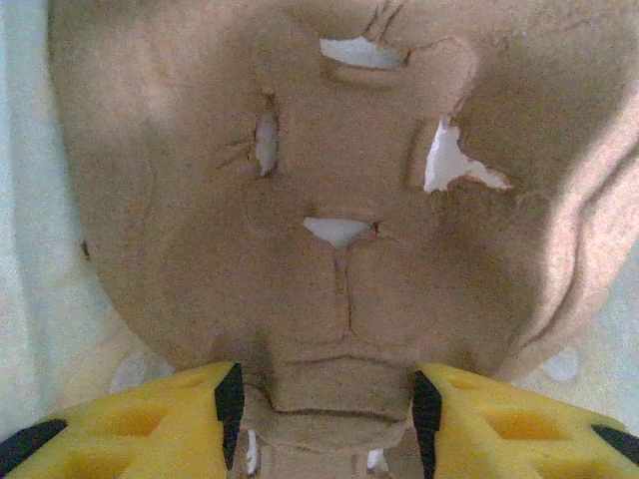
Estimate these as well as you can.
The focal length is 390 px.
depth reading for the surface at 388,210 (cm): 9
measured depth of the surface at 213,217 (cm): 9
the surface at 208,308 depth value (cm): 9
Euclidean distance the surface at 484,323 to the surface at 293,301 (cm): 5
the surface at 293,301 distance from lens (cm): 9
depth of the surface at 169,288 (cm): 9
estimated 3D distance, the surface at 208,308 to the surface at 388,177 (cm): 5
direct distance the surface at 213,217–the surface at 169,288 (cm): 2
